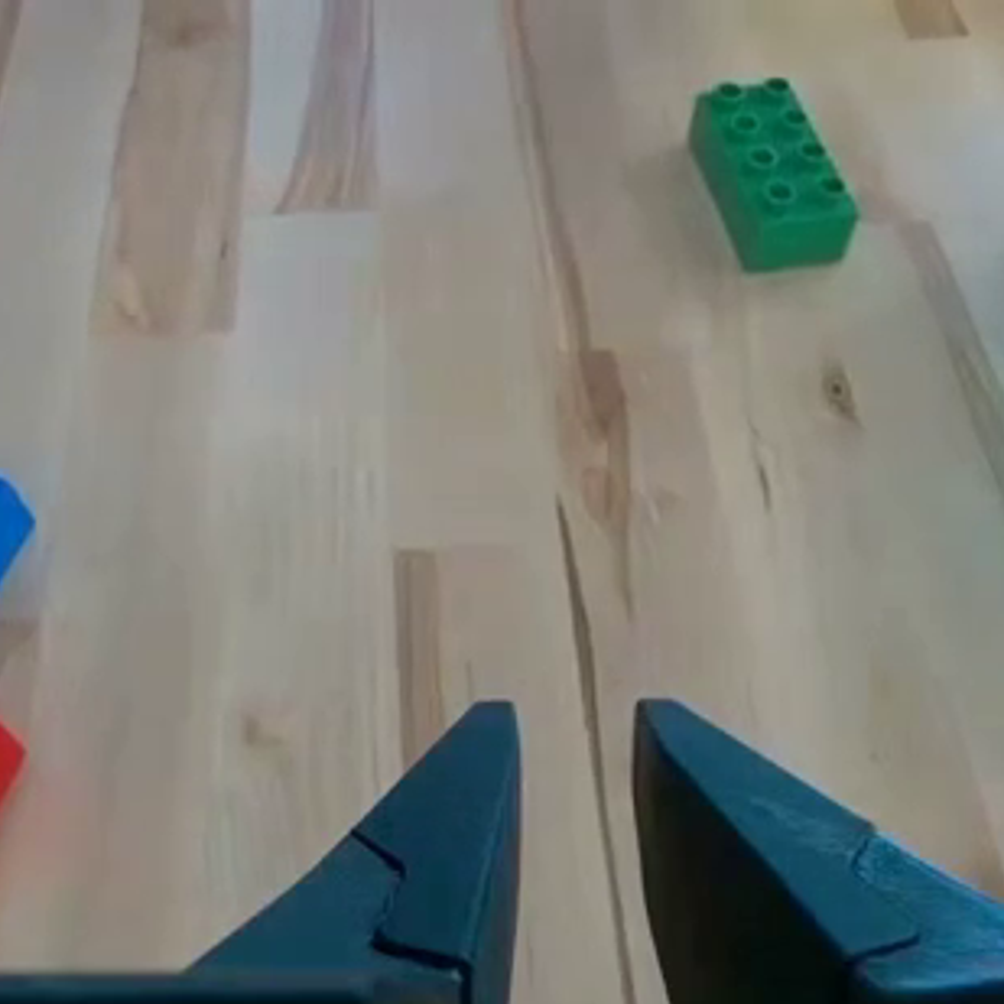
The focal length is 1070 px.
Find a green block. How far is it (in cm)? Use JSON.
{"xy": [781, 193], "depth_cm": 31.1}
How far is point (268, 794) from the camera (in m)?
0.238
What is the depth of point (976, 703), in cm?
25.1
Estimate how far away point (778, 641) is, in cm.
26.0
